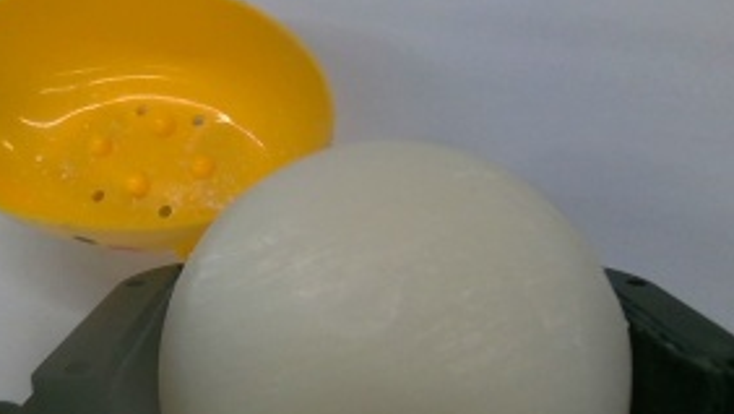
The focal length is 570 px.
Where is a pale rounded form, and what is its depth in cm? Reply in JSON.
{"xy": [396, 342], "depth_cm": 6.8}
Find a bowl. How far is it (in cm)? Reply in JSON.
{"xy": [110, 97], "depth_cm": 18.2}
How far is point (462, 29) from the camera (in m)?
0.201
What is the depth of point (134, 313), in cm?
8.0
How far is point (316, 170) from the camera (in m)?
0.079
